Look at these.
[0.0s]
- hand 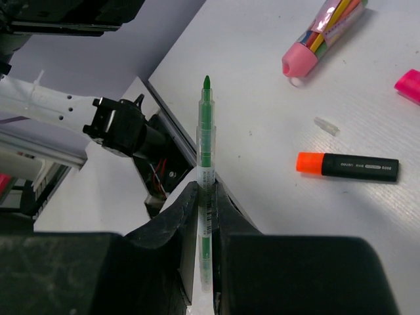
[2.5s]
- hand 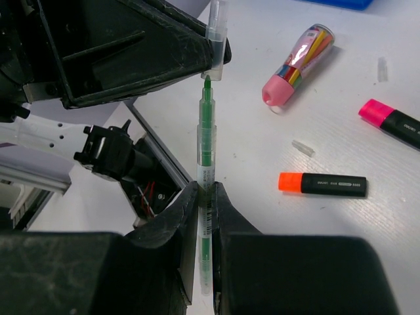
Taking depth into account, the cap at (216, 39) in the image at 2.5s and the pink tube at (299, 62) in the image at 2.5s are 30 cm apart.
